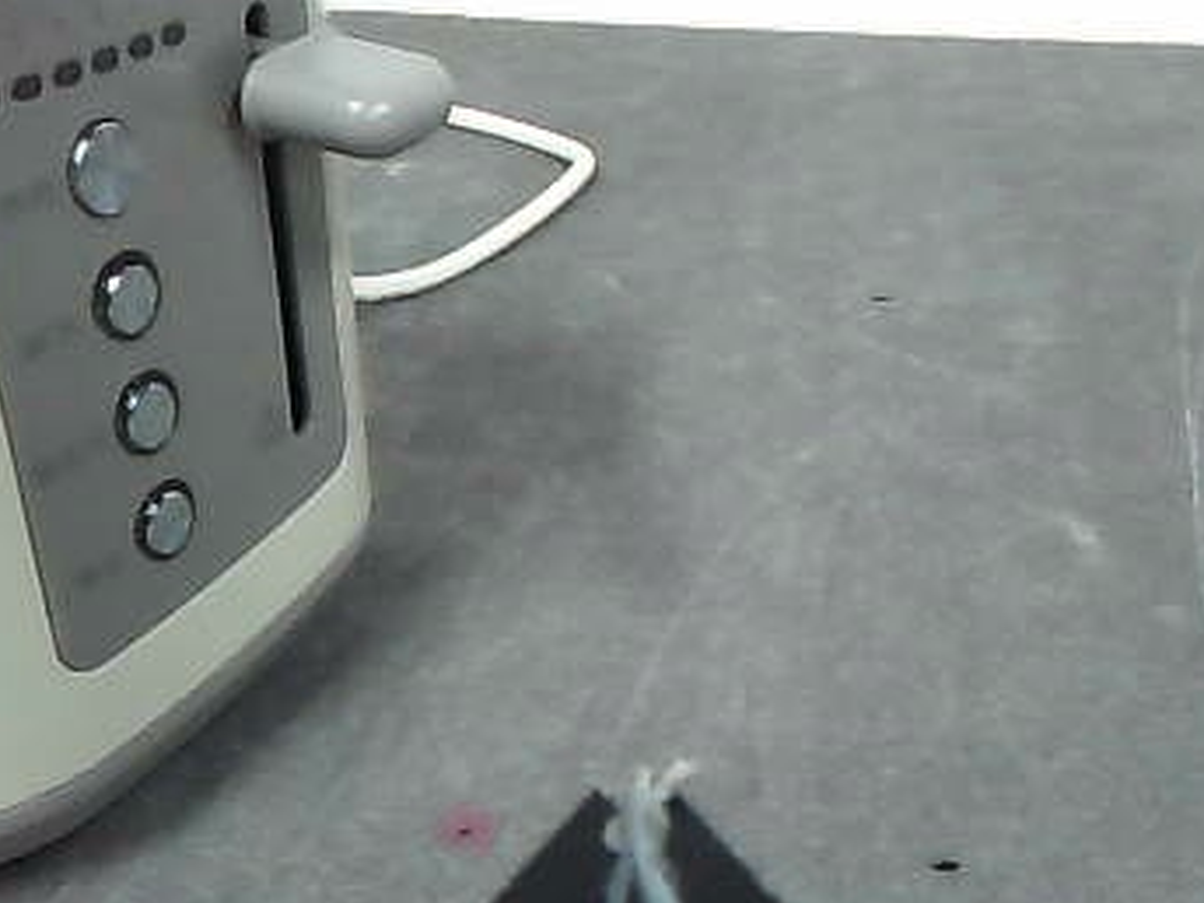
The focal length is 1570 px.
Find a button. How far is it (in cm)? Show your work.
Location: (99, 169)
Edges: (103, 120), (103, 215)
Size in the image = 215 - 120 = 95 px
Real size ≈ 1.4 cm
Distance = focal length * real size / size in the image = 1570 * 1.4 / 95 = 23.1 cm
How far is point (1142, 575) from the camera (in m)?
0.38
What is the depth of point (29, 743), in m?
0.26
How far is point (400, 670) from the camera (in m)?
0.34
